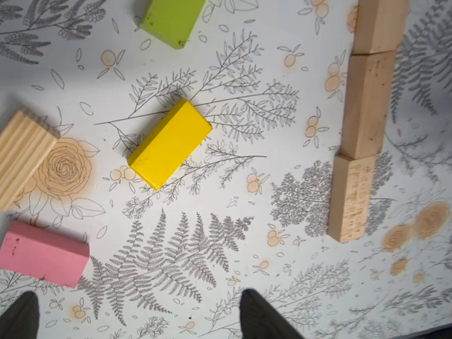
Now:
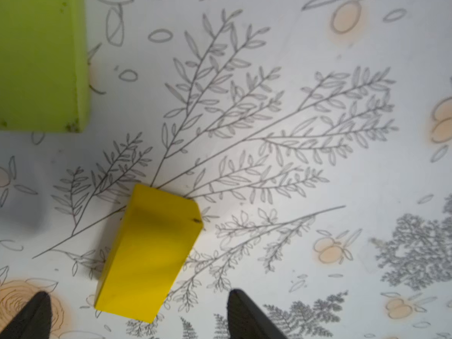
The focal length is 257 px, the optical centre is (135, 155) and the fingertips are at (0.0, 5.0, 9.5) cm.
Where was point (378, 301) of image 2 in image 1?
[265, 229]
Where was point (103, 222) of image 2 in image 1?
[151, 116]
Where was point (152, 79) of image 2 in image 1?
[212, 46]
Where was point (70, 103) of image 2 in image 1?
[188, 31]
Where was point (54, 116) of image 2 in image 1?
[175, 33]
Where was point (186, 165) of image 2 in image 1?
[208, 99]
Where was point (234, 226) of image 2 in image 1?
[215, 149]
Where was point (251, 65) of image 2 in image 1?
[252, 62]
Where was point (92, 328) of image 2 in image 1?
[100, 200]
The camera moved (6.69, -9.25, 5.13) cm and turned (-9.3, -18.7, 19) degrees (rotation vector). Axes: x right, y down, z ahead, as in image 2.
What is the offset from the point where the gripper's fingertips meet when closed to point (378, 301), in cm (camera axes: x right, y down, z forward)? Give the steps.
In image 1: (265, 229)
Lens distortion: small
Corrected for the turn = (265, 229) rotated by (9.3, 18.7, -19) degrees = (407, 126)
Parallax in y = 126 - 301 = -175 px
Pixels from centre = 126 - 155 = -29 px
Depth = (focal length · move down - pixels from centre · move ahead) / parallax = (257 · (-9.25) - (-29) · 5.13) / (-175) = (-2377.25 - (-148.77)) / (-175) = -2228.48 / (-175) = 12.7 cm
Right of the camera ≈ 12.0 cm
Down from the camera ≈ 6.7 cm
From the fingertips = (right, down, depth) - fingertips = (12.0, 6.7, 12.7) - (0.0, 5.0, 9.5) = (12.0, 1.7, 3.2) cm
Would closing now pinch that exact spot? no
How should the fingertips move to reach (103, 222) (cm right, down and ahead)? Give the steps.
In image 1: (151, 116)
Lens distortion: small
Corrected for the turn = (151, 116) rotated by (9.3, 18.7, -19) degrees = (218, 50)
Parallax in y = 50 - 222 = -172 px
Pixels from centre = 50 - 155 = -105 px
Depth = (focal length · move down - pixels from centre · move ahead) / parallax = (257 · (-9.25) - (-105) · 5.13) / (-172) = (-2377.25 - (-538.65)) / (-172) = -1838.6 / (-172) = 10.7 cm
Right of the camera ≈ -1.3 cm
Down from the camera ≈ 2.6 cm
From the fingertips = (right, down, depth) - fingertips = (-1.3, 2.6, 10.7) - (0.0, 5.0, 9.5) = (-1.3, -2.4, 1.2) cm
Would closing now pinch that exact spot? no
